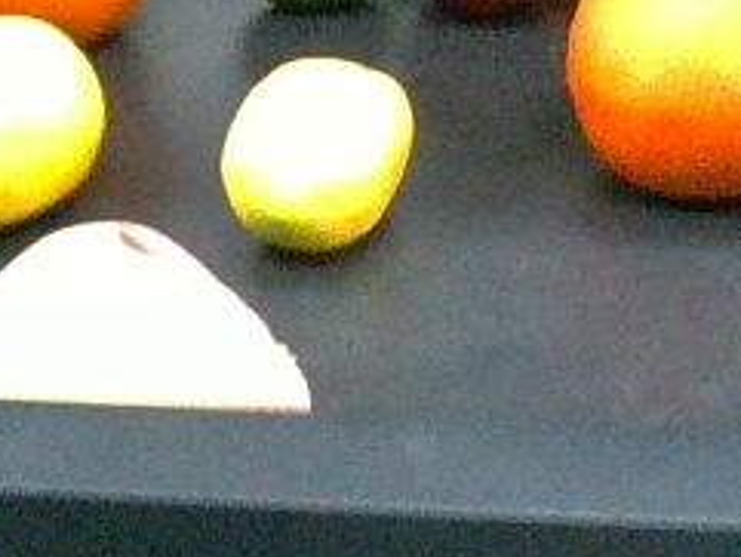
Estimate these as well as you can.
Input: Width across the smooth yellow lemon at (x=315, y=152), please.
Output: Something like 5.8 centimetres.
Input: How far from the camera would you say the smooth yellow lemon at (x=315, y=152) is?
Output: About 38.2 centimetres from the camera.
